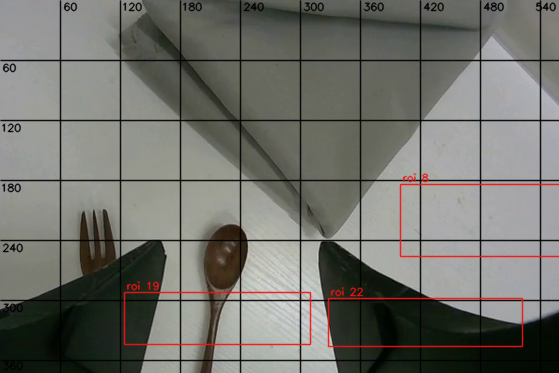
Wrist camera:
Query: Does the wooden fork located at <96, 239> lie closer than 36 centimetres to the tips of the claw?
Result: Yes
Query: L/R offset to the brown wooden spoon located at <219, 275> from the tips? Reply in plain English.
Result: About 2.5 centimetres left, I think.
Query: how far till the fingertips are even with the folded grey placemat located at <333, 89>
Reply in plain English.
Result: 20.7 centimetres from the fingertips.
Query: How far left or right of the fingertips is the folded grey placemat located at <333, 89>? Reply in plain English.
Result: My estimate is 7.2 centimetres right.
